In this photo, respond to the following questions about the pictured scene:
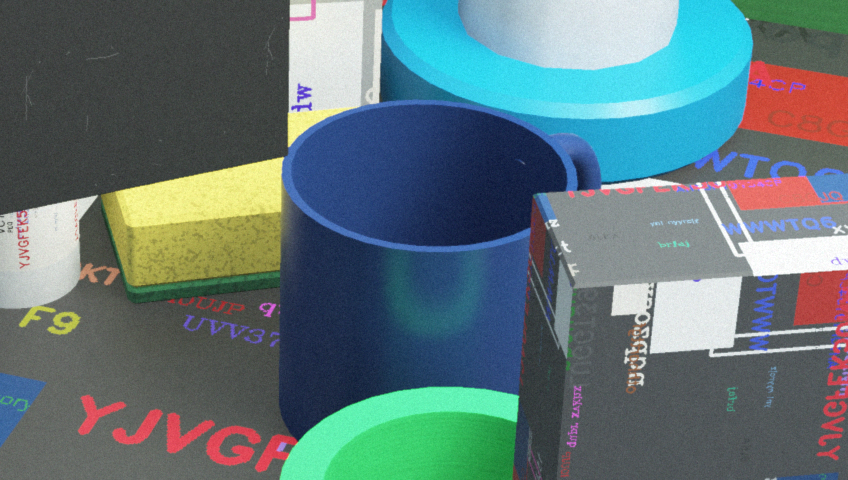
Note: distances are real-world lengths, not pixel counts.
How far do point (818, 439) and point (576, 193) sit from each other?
0.081m

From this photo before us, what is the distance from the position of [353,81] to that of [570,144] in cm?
14.7

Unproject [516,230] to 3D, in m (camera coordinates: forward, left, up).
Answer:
(0.825, -0.030, 0.003)

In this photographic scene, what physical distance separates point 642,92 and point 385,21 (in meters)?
0.109

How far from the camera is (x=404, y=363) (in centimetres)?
76.2

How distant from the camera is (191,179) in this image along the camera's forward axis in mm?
871

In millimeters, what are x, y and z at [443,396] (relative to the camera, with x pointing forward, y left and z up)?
(745, -6, -46)

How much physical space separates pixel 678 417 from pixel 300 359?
22.7cm

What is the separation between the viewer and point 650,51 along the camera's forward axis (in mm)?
957

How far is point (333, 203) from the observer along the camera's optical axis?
820 millimetres

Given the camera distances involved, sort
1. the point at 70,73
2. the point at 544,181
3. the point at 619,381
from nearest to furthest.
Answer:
the point at 619,381 < the point at 70,73 < the point at 544,181

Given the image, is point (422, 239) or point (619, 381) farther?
point (422, 239)

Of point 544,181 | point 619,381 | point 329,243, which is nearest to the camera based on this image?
point 619,381

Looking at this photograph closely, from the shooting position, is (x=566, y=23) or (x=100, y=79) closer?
(x=100, y=79)

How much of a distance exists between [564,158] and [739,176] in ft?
0.595

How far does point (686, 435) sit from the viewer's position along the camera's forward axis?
0.582 meters

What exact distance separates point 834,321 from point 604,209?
58 millimetres

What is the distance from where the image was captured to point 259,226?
2.824 ft

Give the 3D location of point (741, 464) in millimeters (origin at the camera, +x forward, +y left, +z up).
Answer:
(590, -74, -52)

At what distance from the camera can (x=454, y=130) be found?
0.818m

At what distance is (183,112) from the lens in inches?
27.54

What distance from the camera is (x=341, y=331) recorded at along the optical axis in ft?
2.506
